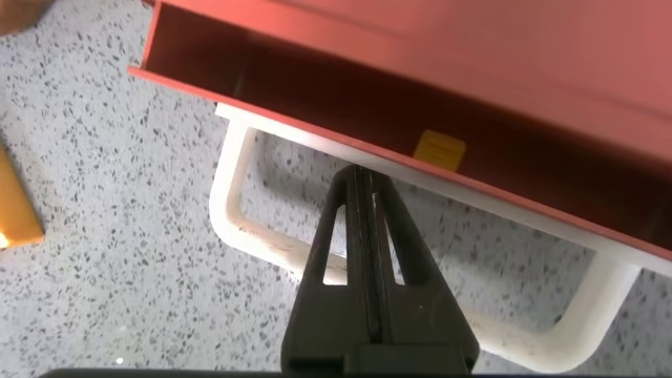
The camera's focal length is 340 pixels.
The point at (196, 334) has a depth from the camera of 19 cm.
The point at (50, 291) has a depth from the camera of 21 cm.
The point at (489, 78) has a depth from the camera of 8 cm.
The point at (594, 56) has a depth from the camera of 7 cm.
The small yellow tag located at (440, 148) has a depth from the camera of 12 cm.
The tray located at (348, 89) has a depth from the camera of 14 cm.
